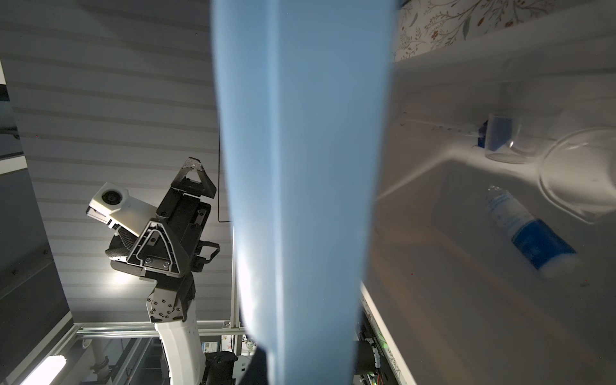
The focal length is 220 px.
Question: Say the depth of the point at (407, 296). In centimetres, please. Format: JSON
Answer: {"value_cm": 24.4}

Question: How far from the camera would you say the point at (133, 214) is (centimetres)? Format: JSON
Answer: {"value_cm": 30.7}

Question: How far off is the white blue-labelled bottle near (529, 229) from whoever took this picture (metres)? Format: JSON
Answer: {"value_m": 0.215}

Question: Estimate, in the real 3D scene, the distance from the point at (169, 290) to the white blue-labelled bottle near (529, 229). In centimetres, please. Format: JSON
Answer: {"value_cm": 48.8}

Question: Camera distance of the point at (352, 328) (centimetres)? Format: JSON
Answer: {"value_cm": 6.0}

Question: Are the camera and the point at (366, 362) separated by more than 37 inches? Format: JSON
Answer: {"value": false}

